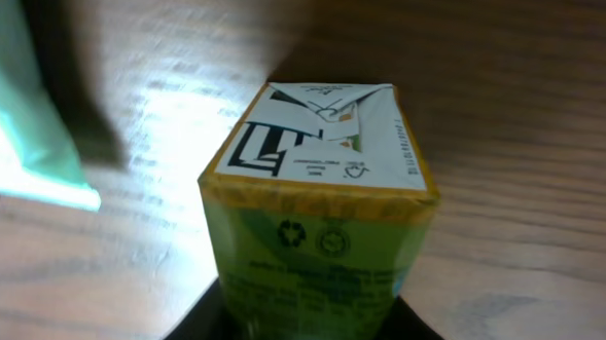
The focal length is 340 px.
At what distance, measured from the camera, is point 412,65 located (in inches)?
3.84

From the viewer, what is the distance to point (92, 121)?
0.10m

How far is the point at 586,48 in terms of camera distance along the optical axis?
97 millimetres

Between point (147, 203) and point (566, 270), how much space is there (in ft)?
0.57

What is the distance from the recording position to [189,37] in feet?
0.30

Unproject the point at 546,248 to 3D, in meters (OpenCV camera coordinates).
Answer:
(0.098, 0.032, 0.138)

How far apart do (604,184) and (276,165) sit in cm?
13.0

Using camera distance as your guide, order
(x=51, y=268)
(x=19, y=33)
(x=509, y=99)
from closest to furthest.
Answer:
(x=19, y=33), (x=509, y=99), (x=51, y=268)

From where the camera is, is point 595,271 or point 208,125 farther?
point 595,271

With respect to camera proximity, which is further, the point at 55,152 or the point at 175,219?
the point at 175,219

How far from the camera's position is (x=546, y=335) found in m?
0.17

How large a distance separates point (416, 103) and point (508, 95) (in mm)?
28

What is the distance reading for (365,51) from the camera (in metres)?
0.10

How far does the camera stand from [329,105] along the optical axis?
8.2cm

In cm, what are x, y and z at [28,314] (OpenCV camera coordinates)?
(-12.9, 6.8, 15.0)

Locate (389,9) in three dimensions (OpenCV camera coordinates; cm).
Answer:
(2.3, -4.3, 9.0)

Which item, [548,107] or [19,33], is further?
[548,107]

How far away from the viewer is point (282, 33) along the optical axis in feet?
0.30

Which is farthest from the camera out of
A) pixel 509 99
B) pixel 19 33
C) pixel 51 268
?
pixel 51 268

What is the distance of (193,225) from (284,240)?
3.19 inches

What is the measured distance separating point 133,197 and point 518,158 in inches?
5.31

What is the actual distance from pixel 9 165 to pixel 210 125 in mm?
53

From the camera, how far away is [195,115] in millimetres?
103
